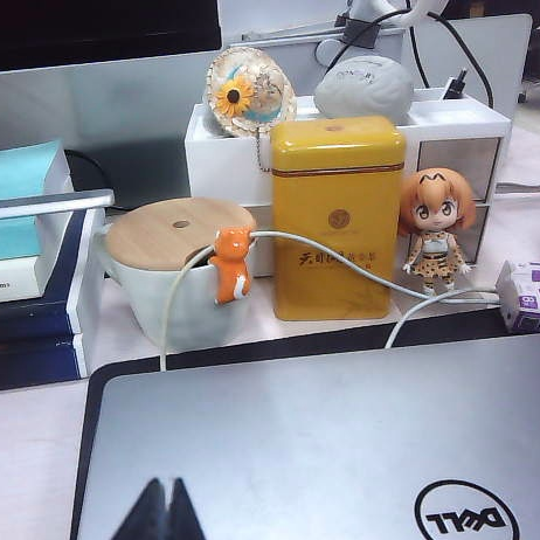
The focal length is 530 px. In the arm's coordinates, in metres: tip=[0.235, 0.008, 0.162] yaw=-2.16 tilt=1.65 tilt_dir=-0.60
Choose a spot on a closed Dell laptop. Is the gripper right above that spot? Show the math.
Closed Dell laptop: at (343, 457)
Spot straight below the gripper: below the image
Offset right in the image ≈ 0.053 m
Offset up in the image ≈ 0.116 m
Image right, in the arm's axes = (cos(yaw), sin(yaw)) = (cos(-2.16), sin(-2.16)) = (-0.556, -0.831)
Image up, in the arm's axes = (-sin(yaw), cos(yaw)) = (0.831, -0.556)
Move = offset right · image right + offset up · image up = 0.053 · (-0.556, -0.831) + 0.116 · (0.831, -0.556) = (0.067, -0.109) m
New position = tip + move = (0.235, 0.008) + (0.067, -0.109) = (0.302, -0.101) m
Distance to move = √(0.067² + (-0.109)²) = 0.128 m
Lined up (within 0.02 m)? 0.128 ≥ 0.02, so no
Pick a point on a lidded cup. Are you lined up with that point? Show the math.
Lidded cup: at (198, 311)
Spot straight below the gripper: below the image
Offset right in the image ≈ -0.018 m
Offset up in the image ≈ 0.227 m
Image right, in the arm's axes = (cos(yaw), sin(yaw)) = (cos(-2.16), sin(-2.16)) = (-0.556, -0.831)
Image up, in the arm's axes = (-sin(yaw), cos(yaw)) = (0.831, -0.556)
Move = offset right · image right + offset up · image up = -0.018 · (-0.556, -0.831) + 0.227 · (0.831, -0.556) = (0.199, -0.111) m
New position = tip + move = (0.235, 0.008) + (0.199, -0.111) = (0.434, -0.103) m
Distance to move = √(0.199² + (-0.111)²) = 0.228 m
Lined up (within 0.02 m)? 0.228 ≥ 0.02, so no
